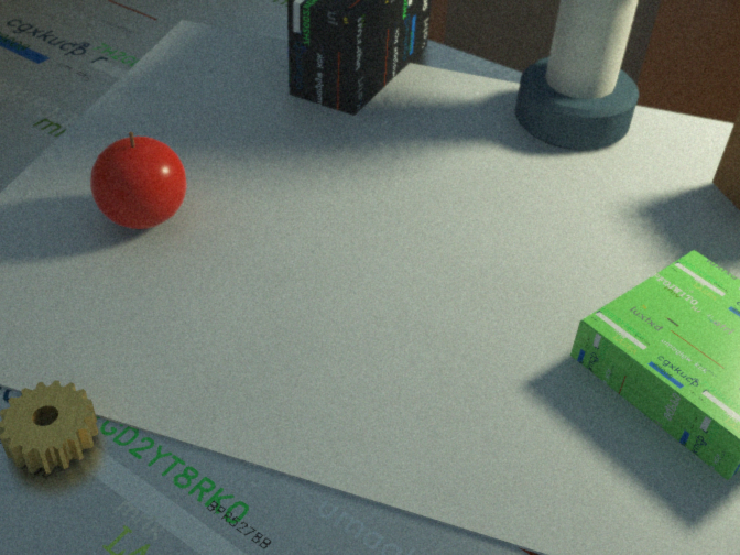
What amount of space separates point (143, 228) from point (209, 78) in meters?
0.202

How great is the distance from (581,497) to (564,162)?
0.948ft

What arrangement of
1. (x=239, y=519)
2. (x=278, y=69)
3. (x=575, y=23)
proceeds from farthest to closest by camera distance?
(x=278, y=69) > (x=575, y=23) > (x=239, y=519)

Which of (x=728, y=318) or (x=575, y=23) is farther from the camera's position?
(x=575, y=23)

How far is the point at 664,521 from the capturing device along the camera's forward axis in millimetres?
432

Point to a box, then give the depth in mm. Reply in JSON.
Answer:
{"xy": [707, 360], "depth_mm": 471}

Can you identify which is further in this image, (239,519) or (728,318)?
(728,318)

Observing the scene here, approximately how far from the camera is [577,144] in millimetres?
657

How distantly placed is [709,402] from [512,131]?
0.295 m

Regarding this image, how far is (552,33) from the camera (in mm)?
2104

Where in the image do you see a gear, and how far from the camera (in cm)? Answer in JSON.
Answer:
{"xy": [47, 426], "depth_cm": 43.5}

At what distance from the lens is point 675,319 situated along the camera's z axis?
493 mm

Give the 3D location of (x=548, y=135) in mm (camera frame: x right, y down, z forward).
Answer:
(132, -105, 660)

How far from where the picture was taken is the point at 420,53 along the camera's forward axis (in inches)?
30.24

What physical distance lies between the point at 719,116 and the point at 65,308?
216.7cm

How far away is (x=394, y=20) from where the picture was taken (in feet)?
2.263

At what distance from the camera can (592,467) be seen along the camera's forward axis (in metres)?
0.454

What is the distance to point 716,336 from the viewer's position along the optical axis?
0.485 metres

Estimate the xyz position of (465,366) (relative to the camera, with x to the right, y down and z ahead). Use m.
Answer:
(0.054, 0.050, 0.500)
